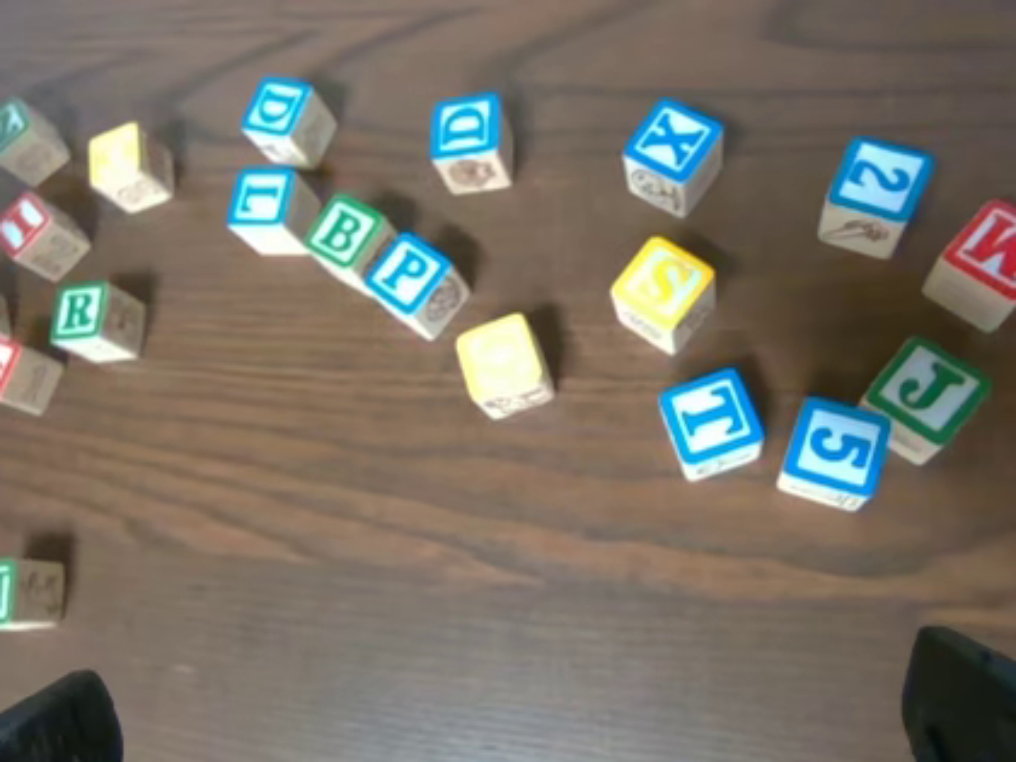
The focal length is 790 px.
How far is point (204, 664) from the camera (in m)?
0.350
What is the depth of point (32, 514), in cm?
39.8
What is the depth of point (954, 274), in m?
0.280
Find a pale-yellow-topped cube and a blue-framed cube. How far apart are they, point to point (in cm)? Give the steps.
Pale-yellow-topped cube: pixel (664, 291), depth ~ 30.4 cm
Blue-framed cube: pixel (705, 407), depth ~ 28.7 cm
Difference across the image ~ 4.7 cm
Depth difference = 30.4 - 28.7 = 1.7 cm
Total distance = sqrt(difference across the image**2 + depth difference**2) = sqrt(4.7**2 + 1.7**2) = 5.0 cm
